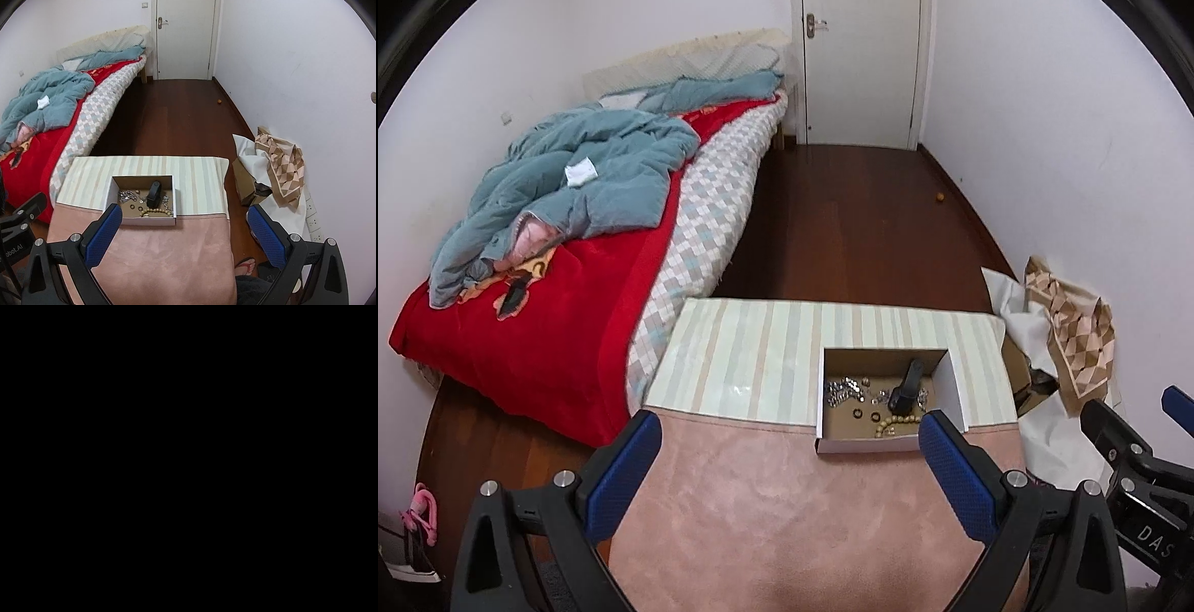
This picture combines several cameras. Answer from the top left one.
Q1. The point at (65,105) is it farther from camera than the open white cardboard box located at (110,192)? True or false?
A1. true

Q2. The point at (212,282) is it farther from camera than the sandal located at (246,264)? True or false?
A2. false

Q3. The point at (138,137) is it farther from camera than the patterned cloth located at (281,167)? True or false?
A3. true

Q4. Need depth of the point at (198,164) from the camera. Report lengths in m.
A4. 0.520 m

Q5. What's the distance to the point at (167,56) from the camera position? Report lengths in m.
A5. 1.923 m

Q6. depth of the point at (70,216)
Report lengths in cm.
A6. 34.0 cm

